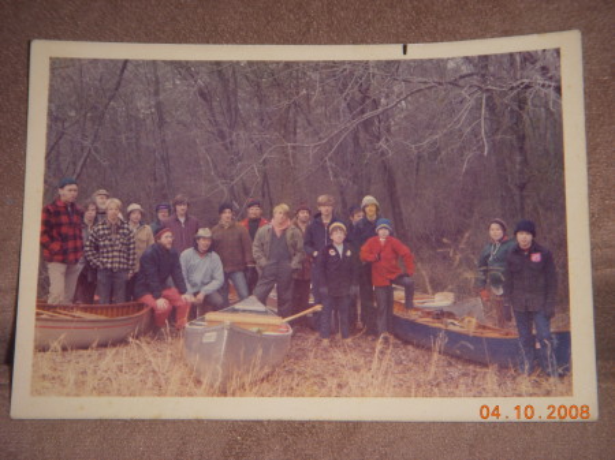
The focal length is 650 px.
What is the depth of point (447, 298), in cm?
14.5
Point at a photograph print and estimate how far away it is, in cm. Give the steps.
Location: (304, 230)
Endpoints: (25, 238), (586, 221)
Apparent span = sqrt((586 - 25)^2 + (238 - 221)^2) = 561 px
True span ≈ 12.6 cm
Distance from the camera = focal length * true span / apparent span = 650 * 12.6 / 561 = 14.6 cm
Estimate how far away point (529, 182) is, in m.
0.15
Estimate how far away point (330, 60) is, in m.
0.15
